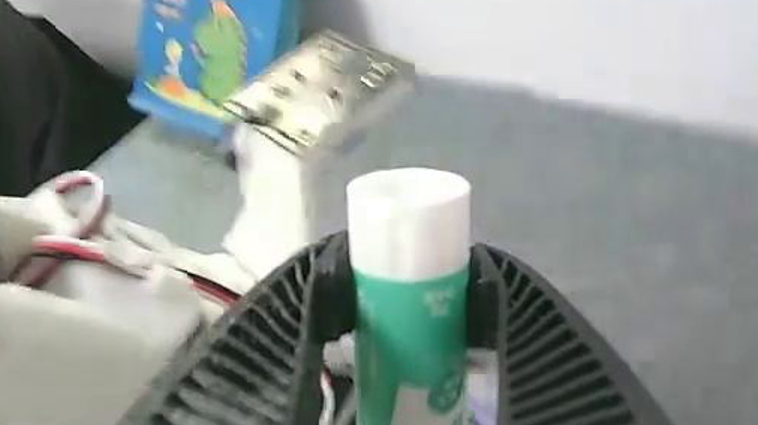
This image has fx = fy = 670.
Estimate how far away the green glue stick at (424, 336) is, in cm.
12.2
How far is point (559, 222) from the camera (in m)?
0.507
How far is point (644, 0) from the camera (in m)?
0.517
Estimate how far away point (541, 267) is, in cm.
48.1
